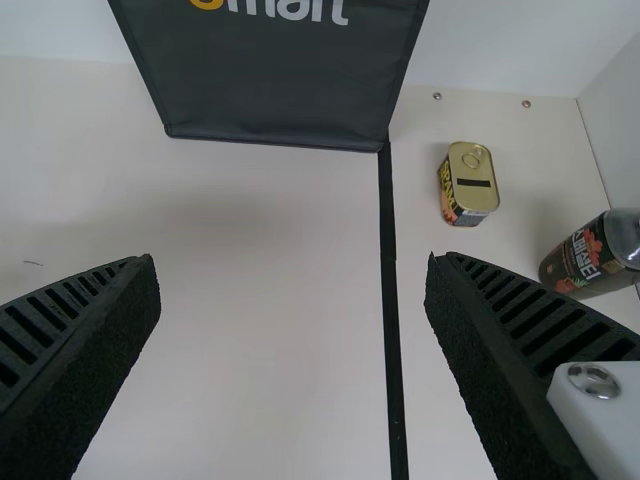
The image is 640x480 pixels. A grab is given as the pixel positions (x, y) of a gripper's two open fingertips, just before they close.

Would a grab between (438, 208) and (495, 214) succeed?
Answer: Yes

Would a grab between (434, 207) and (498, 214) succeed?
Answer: Yes

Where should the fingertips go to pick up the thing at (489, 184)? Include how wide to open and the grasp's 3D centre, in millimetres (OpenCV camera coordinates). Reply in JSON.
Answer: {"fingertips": [[433, 206], [499, 210]], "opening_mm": 86, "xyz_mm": [184, -39, 494]}

